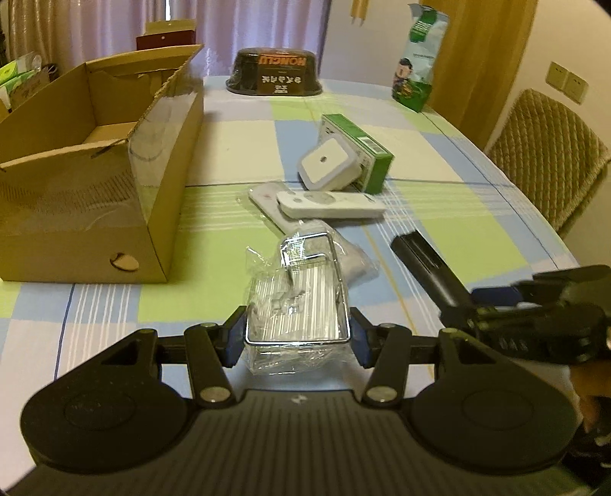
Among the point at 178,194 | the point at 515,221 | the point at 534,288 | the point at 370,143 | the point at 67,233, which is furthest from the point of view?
the point at 515,221

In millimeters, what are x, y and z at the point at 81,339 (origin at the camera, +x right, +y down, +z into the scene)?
(-170, 75, 165)

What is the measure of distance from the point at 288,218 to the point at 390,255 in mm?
106

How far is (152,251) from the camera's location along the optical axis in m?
0.184

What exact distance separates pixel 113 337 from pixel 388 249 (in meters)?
0.259

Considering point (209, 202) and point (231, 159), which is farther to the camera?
point (231, 159)

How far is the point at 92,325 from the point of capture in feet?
0.578

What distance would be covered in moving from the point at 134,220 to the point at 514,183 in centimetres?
106.3

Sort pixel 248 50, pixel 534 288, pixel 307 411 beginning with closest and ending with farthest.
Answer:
1. pixel 307 411
2. pixel 534 288
3. pixel 248 50

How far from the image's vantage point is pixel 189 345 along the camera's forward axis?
0.085 meters

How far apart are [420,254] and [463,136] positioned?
46.9 cm

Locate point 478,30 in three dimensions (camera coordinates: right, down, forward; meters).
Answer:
(0.572, -0.677, 0.569)

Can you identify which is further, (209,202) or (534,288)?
(209,202)

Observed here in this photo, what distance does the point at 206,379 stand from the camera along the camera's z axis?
0.218ft

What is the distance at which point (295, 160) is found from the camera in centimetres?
36.4

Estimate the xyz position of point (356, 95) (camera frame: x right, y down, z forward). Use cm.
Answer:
(13.7, -35.2, 60.1)

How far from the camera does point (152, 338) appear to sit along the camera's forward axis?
0.084 metres

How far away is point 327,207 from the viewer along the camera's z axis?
26.4 centimetres

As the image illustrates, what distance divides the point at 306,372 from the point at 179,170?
0.716ft

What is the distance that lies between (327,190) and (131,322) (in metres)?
0.226

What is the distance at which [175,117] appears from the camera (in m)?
0.225

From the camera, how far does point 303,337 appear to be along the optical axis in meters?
0.132

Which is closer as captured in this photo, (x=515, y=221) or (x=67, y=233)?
(x=67, y=233)
